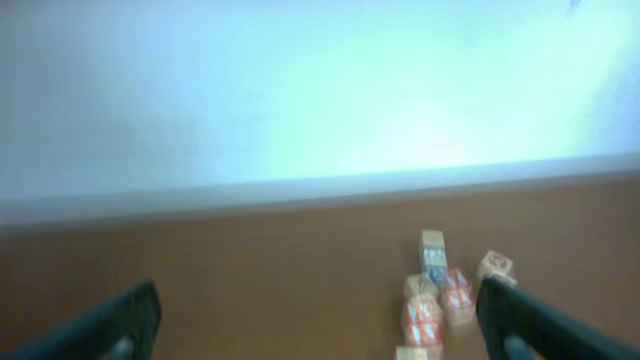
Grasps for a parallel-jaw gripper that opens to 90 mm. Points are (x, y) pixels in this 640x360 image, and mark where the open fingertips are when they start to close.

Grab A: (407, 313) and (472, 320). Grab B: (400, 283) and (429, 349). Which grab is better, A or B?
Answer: B

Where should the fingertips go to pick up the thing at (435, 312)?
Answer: [[387, 303], [457, 330]]

